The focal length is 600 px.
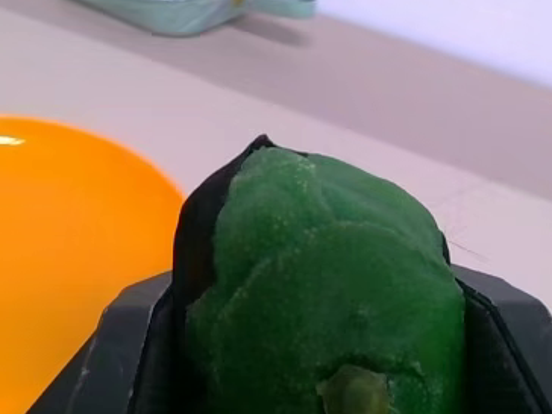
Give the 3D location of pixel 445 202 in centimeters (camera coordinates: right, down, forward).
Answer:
(10.3, -0.2, 37.6)

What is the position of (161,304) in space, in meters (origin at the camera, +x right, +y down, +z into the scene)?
(-0.015, 0.013, 0.078)

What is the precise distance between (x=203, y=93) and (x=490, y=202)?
20.4cm

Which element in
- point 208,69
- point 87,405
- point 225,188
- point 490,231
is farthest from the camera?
point 208,69

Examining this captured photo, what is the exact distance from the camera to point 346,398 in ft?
0.210

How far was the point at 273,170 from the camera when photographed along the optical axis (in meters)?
0.082

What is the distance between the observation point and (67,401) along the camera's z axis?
62 mm

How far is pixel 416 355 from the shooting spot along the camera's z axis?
6.8 cm

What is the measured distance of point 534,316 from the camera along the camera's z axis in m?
0.074

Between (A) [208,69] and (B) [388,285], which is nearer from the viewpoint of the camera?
(B) [388,285]

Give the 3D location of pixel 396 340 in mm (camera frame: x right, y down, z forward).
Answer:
(14, 15, 68)

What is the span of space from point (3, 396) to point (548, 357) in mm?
195

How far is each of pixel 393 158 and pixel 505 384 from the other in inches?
13.68

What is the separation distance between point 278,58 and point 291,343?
0.452 metres

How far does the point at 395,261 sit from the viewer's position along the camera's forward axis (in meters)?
0.072

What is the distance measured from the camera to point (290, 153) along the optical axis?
0.281 feet

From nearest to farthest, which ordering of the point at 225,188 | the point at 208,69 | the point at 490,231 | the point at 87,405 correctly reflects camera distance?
the point at 87,405, the point at 225,188, the point at 490,231, the point at 208,69

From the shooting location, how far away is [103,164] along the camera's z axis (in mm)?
304

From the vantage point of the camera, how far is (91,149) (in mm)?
308

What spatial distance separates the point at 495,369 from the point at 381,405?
15 millimetres

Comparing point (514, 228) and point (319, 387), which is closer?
point (319, 387)

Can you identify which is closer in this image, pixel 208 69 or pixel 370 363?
pixel 370 363

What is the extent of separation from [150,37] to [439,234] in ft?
1.411
